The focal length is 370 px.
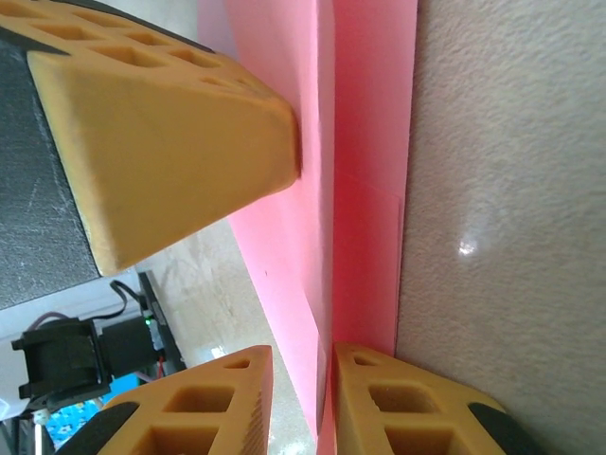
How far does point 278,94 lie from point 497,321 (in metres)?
0.06

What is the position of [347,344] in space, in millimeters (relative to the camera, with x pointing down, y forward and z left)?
(28, 89, -11)

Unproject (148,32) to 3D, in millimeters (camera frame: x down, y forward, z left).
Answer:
(-43, 82, 34)

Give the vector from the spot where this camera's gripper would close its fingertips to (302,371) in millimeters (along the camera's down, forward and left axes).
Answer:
(15, 31, 0)

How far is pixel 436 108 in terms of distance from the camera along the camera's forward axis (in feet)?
0.20

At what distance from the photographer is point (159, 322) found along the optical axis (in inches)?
17.56

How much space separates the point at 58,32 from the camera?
0.214ft

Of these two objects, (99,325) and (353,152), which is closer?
(353,152)

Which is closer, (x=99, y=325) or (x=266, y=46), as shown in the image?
(x=266, y=46)

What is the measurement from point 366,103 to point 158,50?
42 millimetres

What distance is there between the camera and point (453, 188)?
0.06 meters

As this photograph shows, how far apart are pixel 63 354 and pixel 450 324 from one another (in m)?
0.43

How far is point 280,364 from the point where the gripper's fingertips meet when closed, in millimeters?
60

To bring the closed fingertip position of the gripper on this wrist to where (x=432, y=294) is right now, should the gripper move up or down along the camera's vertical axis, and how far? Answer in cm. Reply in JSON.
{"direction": "up", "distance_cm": 2.1}

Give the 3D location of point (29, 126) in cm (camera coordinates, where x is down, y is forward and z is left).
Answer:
(-1.4, 5.2, 3.8)

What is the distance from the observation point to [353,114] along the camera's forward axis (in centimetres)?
7.5

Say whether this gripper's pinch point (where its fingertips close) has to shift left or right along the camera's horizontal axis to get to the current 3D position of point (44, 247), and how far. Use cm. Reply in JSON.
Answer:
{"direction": "left", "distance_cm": 4.4}

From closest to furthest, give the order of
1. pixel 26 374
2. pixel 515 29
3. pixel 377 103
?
pixel 515 29 → pixel 377 103 → pixel 26 374

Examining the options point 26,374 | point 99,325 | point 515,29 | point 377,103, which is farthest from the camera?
point 99,325

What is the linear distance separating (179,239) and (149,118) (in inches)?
0.82

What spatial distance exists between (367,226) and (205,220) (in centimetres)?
3.4

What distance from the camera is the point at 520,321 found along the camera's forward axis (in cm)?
5.7

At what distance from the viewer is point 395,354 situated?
8.5 cm

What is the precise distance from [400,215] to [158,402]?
0.182 feet

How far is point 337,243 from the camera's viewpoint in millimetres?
89

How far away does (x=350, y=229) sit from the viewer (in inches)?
3.32

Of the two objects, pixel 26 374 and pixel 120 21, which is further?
pixel 26 374
